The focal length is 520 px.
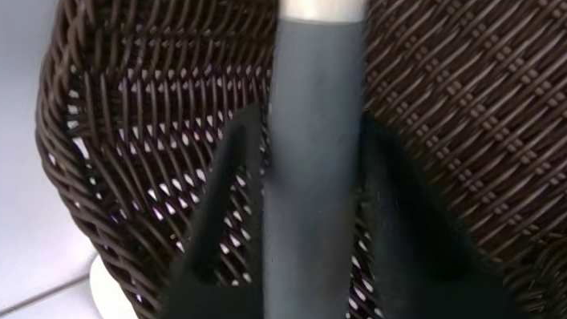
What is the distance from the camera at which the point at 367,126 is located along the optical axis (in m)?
0.12

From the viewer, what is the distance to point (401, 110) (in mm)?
210

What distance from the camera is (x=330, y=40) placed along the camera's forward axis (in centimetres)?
10.1

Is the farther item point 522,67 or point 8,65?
point 8,65

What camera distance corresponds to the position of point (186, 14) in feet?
0.61

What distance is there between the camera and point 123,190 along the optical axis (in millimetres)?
193

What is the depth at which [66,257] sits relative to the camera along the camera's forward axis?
378mm

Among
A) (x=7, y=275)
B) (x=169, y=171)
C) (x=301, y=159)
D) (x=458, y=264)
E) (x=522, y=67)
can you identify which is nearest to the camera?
(x=458, y=264)

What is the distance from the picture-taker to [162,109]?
0.21 metres

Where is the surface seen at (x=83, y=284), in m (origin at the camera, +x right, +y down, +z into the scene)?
(-0.160, 0.100, 0.412)

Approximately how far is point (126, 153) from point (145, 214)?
1.00 inches

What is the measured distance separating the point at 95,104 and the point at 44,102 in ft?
0.06

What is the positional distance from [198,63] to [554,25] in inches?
5.17

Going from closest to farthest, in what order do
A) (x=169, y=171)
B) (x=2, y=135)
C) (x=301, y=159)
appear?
(x=301, y=159) → (x=169, y=171) → (x=2, y=135)

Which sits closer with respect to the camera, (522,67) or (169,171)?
(522,67)

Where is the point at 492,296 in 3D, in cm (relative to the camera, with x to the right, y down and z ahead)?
(3.1, 2.0, 7.8)

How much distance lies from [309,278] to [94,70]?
0.11 meters

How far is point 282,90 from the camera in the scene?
0.11m

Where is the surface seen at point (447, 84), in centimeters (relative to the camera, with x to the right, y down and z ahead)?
(6.2, -2.9, 19.7)

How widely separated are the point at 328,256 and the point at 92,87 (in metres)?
0.11

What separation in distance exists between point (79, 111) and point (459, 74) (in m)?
0.14

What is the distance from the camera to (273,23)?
0.705 feet

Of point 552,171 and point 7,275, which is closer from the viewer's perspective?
point 552,171
